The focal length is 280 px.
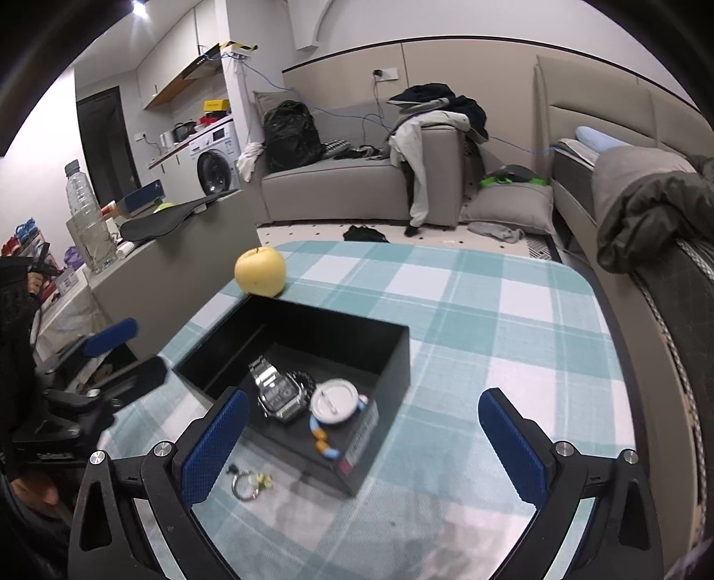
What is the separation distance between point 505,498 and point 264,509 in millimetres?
183

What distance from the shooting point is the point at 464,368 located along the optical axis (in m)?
0.247

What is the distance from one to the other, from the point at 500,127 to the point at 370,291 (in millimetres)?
1708

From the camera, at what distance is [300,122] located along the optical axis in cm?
132.7

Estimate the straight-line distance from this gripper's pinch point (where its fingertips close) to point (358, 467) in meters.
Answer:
0.073

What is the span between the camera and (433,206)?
120.1cm

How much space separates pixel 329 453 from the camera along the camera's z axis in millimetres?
190

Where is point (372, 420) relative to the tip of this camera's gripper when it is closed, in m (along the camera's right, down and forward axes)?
(0.004, 0.033, 0.031)

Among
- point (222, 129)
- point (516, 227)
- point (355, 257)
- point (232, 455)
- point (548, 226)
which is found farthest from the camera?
point (222, 129)

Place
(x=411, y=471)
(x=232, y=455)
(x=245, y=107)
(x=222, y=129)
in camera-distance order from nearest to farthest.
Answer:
(x=411, y=471)
(x=232, y=455)
(x=245, y=107)
(x=222, y=129)

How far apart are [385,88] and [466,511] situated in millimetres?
2094

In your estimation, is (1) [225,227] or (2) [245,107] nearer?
(1) [225,227]

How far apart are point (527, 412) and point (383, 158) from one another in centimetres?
134.3

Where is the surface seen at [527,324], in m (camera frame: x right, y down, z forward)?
(0.185, 0.018, 0.276)

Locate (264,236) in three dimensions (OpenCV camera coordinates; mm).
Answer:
(-620, -450, 1579)

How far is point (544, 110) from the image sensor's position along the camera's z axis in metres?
1.024

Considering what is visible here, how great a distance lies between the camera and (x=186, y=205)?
435 mm

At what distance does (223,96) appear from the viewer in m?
1.743

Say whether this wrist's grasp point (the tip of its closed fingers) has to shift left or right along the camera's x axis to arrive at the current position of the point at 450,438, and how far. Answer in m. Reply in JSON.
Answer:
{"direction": "right", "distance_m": 0.068}

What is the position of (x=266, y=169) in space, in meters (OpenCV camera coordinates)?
(-0.616, -0.874, 1.481)

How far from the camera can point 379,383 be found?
163 mm

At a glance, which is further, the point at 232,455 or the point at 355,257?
the point at 355,257

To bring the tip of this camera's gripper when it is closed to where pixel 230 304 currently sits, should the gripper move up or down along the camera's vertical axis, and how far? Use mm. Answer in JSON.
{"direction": "up", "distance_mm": 44}

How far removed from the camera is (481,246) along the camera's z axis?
3.687 feet

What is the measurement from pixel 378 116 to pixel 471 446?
182.3cm

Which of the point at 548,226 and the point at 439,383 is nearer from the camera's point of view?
the point at 439,383

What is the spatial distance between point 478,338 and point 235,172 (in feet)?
6.875
